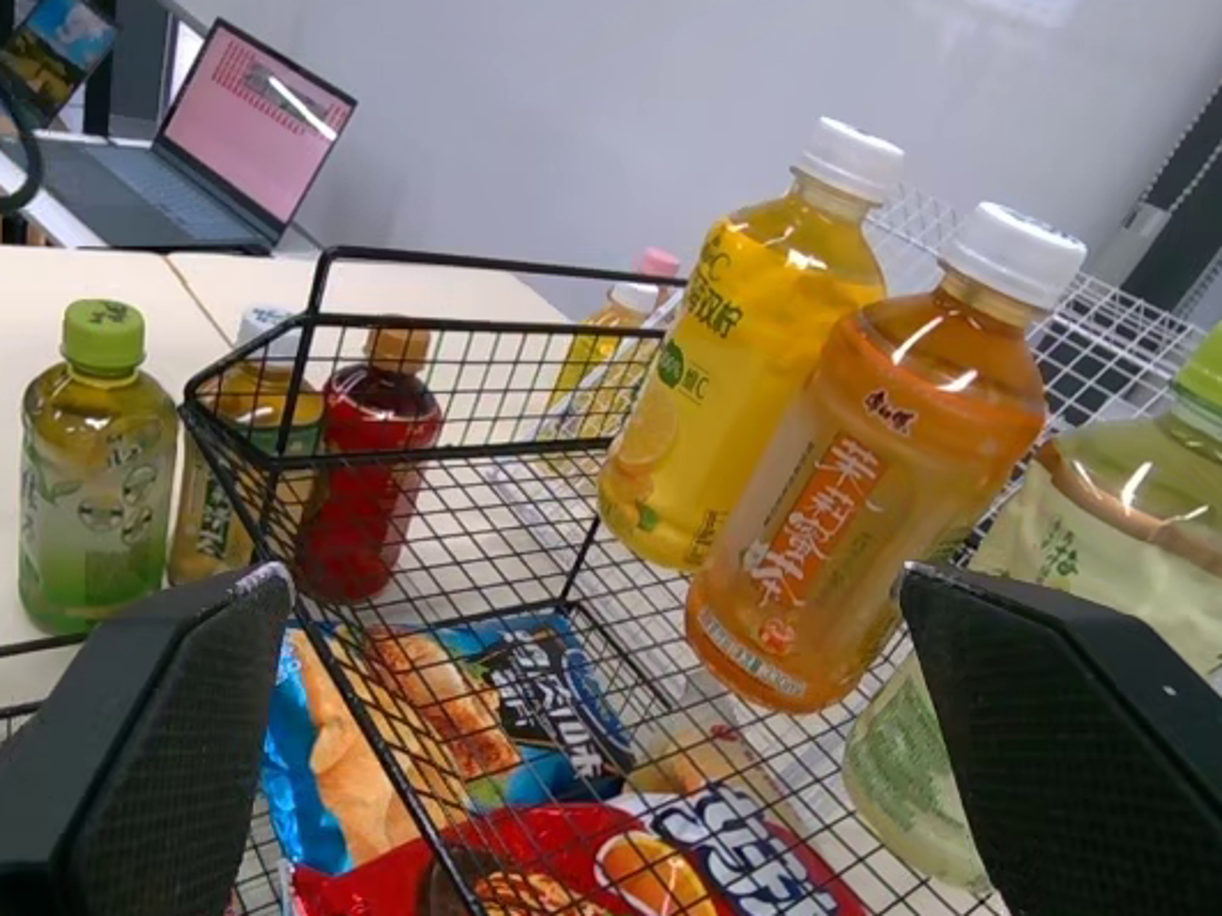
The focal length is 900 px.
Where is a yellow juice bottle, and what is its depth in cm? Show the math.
Location: (785, 268)
Opposite edges: (616, 532), (878, 140)
Size in pixels = √((878 - 616)² + (532 - 140)²) = 471 px
Real size ≈ 15.0 cm
Distance = focal length · real size / size in pixels = 900 · 15.0 / 471 = 28.7 cm
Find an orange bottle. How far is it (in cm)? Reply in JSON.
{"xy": [912, 422], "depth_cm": 21.9}
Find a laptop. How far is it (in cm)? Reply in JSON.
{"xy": [254, 125], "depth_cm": 120.1}
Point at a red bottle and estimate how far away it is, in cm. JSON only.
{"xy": [380, 406], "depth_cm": 41.7}
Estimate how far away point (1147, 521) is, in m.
0.184
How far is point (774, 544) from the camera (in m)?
0.254
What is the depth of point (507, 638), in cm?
37.1
